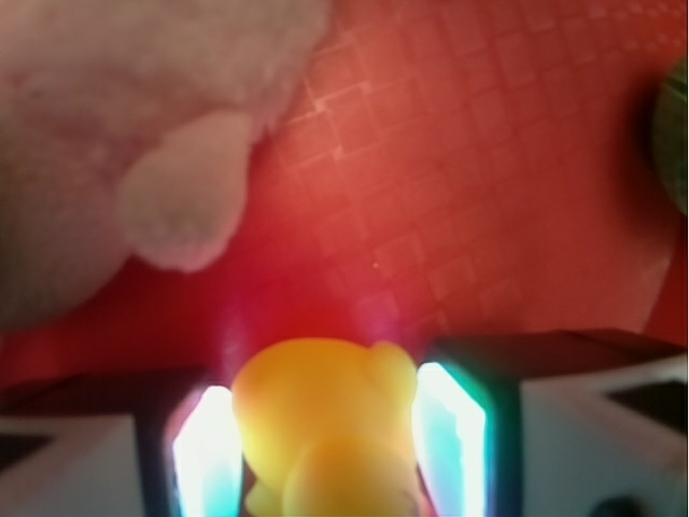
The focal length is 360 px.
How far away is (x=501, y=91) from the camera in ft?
0.236

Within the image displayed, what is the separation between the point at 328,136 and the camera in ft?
0.223

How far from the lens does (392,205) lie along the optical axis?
2.87 inches

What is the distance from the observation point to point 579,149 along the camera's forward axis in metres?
0.077

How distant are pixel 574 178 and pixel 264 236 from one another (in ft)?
0.232

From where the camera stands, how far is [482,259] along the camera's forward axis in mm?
78

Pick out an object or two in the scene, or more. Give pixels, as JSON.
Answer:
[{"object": "yellow duck", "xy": [323, 415]}]

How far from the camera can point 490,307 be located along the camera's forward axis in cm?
8.1

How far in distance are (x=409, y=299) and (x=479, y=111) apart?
0.042 meters

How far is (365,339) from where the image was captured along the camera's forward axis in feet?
0.253

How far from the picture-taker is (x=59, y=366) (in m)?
0.068

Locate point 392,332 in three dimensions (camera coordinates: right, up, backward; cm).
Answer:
(1.4, -1.5, -7.8)

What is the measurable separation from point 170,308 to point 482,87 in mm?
78

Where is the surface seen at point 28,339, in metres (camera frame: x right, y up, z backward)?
(-0.059, -0.015, -0.065)
